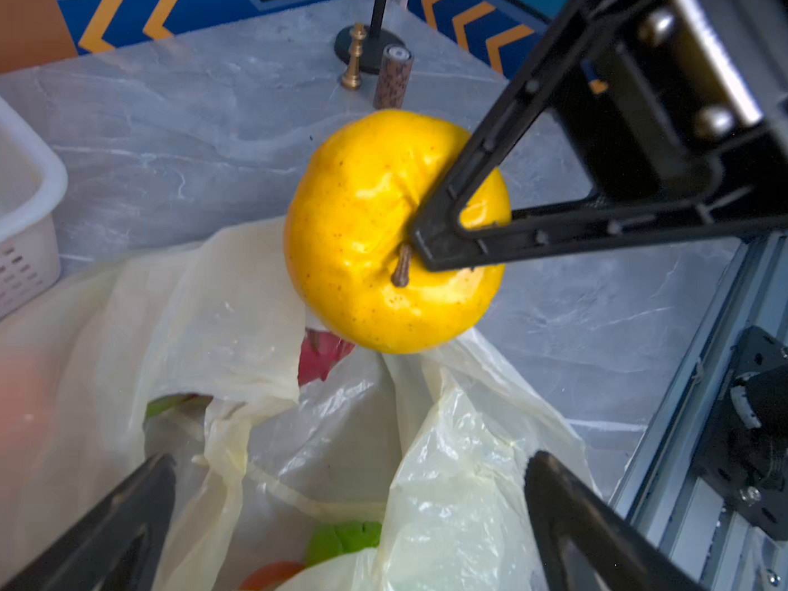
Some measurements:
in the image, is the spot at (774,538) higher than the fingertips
no

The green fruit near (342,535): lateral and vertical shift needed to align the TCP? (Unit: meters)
left: 0.007 m, down: 0.158 m

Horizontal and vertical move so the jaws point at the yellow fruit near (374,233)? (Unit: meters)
right: 0.006 m, up: 0.046 m

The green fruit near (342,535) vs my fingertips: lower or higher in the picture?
lower

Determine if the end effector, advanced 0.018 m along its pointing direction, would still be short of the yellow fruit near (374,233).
yes

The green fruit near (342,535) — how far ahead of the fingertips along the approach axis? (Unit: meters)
0.073 m

